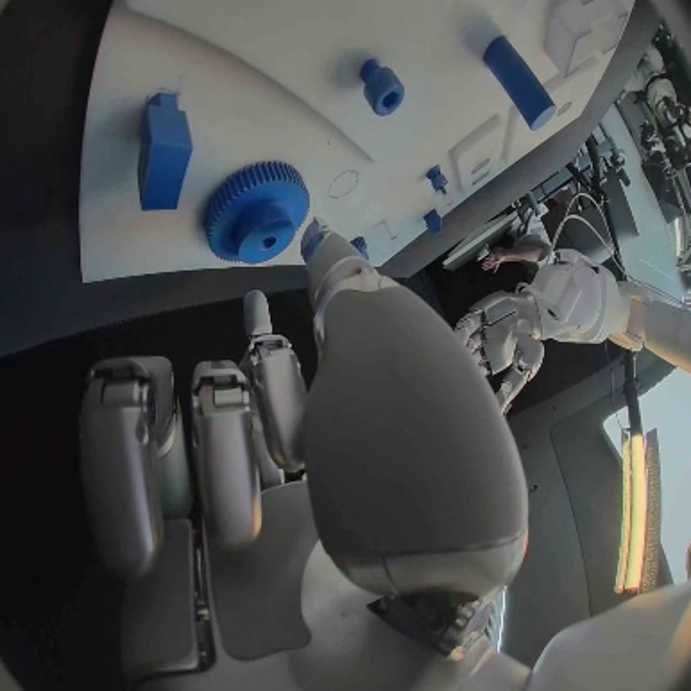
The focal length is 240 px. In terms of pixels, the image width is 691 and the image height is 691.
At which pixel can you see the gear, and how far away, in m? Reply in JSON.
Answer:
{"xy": [253, 210], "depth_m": 0.107}

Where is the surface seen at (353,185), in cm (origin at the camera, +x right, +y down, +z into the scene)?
(0.7, -9.4, 16.2)

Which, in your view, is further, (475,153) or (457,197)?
(457,197)

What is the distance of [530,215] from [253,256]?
1.599 metres

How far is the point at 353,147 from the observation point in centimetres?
12.6

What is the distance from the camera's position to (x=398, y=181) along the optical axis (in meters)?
0.189

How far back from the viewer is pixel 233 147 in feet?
0.275

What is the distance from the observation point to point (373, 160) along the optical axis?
0.464 feet

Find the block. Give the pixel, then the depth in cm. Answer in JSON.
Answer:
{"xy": [165, 147], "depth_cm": 4.5}

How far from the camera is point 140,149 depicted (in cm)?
5.5

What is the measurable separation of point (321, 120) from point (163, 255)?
0.106m

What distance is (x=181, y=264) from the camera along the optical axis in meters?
0.129

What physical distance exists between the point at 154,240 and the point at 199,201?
3.2cm

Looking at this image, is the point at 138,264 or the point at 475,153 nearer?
the point at 138,264

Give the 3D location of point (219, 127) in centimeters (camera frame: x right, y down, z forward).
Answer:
(-4.8, -6.9, 7.2)

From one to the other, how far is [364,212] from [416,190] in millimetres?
61

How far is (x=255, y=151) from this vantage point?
9.2 cm

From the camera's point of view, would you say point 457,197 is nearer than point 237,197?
No

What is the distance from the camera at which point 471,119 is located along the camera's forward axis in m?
0.144
